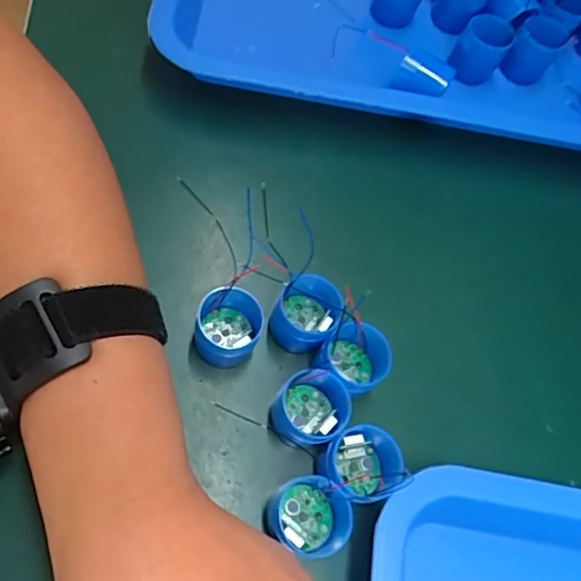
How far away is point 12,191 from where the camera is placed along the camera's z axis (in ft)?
0.669

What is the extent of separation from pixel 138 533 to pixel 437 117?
28.5 centimetres

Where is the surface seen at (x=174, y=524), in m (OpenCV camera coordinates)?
(-0.038, 0.076, 0.182)

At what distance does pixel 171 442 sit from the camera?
0.199m

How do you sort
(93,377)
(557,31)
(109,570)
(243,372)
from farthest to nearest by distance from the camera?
(557,31) → (243,372) → (93,377) → (109,570)

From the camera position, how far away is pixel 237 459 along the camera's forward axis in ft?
0.819

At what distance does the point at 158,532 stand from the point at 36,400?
6.0 centimetres

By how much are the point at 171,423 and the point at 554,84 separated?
1.132 feet

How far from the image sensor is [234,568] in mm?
182

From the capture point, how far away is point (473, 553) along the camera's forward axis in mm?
254

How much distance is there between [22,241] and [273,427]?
0.137 metres

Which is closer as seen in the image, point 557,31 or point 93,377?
point 93,377

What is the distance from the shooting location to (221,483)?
245 millimetres

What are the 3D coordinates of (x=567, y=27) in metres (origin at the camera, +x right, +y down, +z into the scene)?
(0.178, -0.170, 0.379)

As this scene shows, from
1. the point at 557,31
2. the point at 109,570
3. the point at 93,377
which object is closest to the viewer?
the point at 109,570

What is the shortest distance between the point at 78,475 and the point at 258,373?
0.108 metres

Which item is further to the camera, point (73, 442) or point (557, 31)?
point (557, 31)

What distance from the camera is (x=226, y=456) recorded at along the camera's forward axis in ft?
0.817

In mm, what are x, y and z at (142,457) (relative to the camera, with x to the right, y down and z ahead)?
(-50, 56, 186)

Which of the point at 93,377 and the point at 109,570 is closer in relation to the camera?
the point at 109,570

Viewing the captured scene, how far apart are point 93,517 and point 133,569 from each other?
21mm

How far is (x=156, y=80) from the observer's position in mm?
308

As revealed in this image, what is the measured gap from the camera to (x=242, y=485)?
246 millimetres
